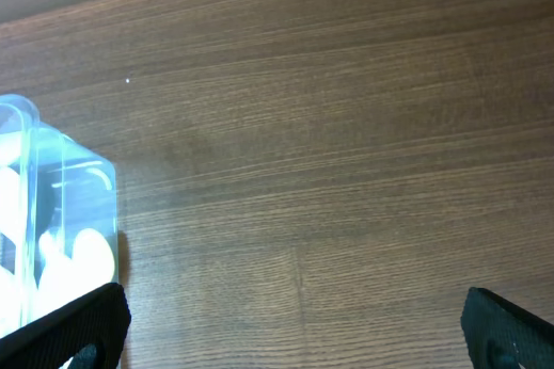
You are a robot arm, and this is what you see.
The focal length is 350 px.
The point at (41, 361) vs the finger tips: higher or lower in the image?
lower
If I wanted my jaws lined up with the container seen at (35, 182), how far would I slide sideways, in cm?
left by 15.4cm
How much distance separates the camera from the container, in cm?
~20.4cm
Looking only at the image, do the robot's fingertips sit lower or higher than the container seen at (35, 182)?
lower
